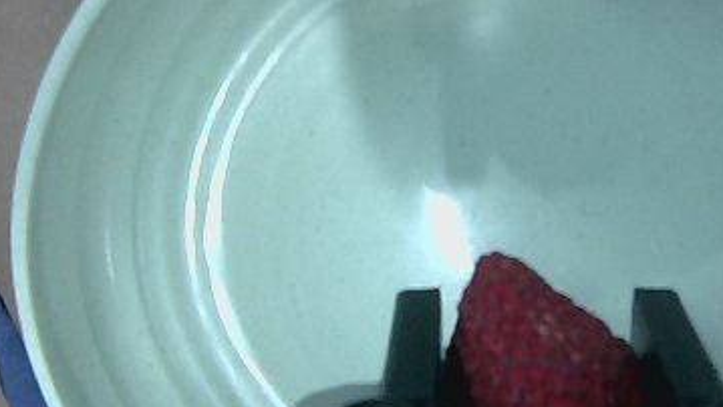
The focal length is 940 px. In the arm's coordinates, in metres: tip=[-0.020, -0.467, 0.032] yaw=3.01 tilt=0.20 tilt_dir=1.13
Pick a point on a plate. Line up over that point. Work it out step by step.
Plate: pixel (621, 19)
Going straight down, the gripper lands at: (540, 349)
Offset right in the image ≈ 0.014 m
Offset up in the image ≈ 0.049 m
Image right, in the arm's axes = (cos(yaw), sin(yaw)) = (cos(3.01), sin(3.01)) = (-0.991, 0.131)
Image up, in the arm's axes = (-sin(yaw), cos(yaw)) = (-0.131, -0.991)
Move = offset right × image right + offset up × image up = 0.014 × (-0.991, 0.131) + 0.049 × (-0.131, -0.991) = (-0.020, -0.047) m
Goal = tip + move = (-0.020, -0.467) + (-0.020, -0.047) = (-0.040, -0.514) m
Distance to move = √((-0.020)² + (-0.047)²) = 0.051 m
Lined up already (within 0.02 m)? 0.051 ≥ 0.02, so no
